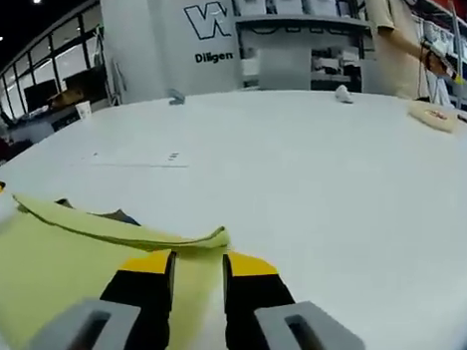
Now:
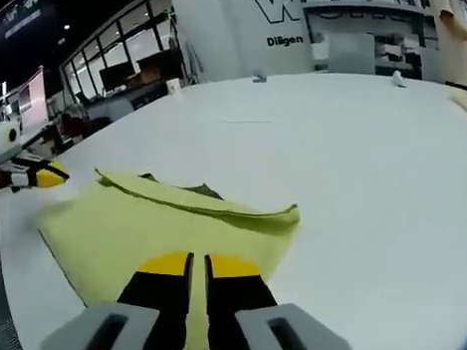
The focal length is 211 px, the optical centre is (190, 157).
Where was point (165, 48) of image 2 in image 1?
[92, 66]
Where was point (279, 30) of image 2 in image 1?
[208, 46]
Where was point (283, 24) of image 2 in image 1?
[213, 40]
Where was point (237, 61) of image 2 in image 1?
[163, 79]
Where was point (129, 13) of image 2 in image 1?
[62, 27]
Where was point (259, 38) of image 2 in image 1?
[187, 55]
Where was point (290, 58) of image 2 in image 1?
[218, 75]
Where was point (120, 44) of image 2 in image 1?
[50, 60]
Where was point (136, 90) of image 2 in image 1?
[59, 111]
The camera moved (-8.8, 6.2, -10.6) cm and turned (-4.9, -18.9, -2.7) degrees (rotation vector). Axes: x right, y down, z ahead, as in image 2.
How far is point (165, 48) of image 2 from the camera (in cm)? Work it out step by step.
In image 1: (92, 66)
Lens distortion: too large to triangulate
Estimated depth ≈ 365.4 cm
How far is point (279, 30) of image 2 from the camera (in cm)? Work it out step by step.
In image 1: (208, 46)
Lens distortion: too large to triangulate
Estimated depth ≈ 208.1 cm
